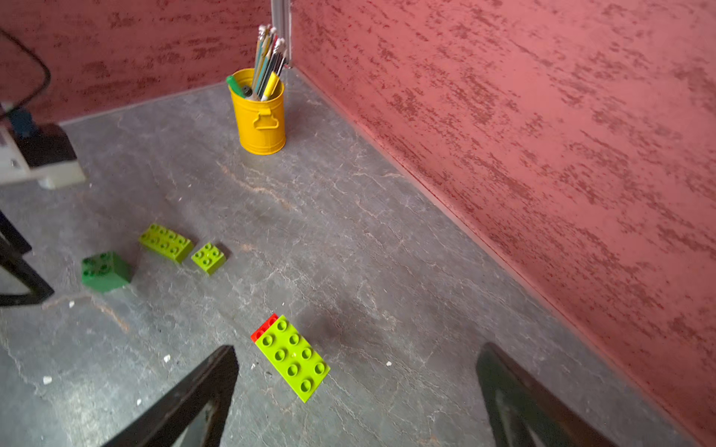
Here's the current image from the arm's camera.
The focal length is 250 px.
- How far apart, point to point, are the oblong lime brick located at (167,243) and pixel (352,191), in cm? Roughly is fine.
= 32
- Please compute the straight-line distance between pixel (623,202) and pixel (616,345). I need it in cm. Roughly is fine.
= 26
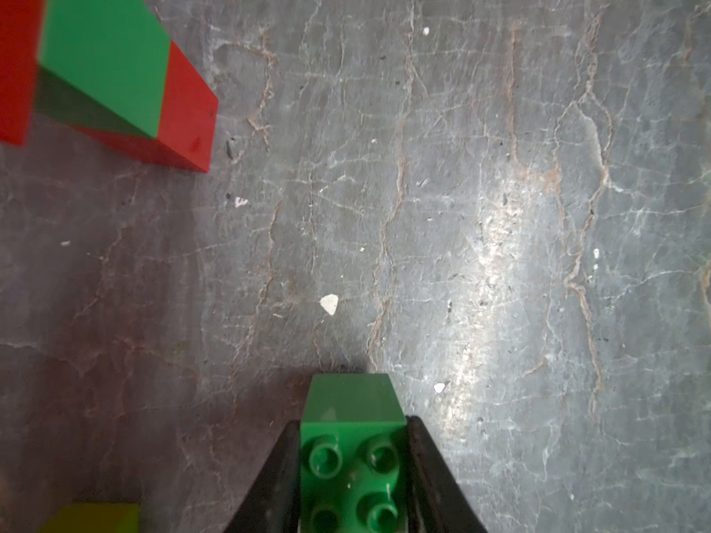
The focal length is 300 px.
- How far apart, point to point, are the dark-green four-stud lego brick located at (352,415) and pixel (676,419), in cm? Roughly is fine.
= 17
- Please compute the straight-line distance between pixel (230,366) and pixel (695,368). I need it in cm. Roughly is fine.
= 22
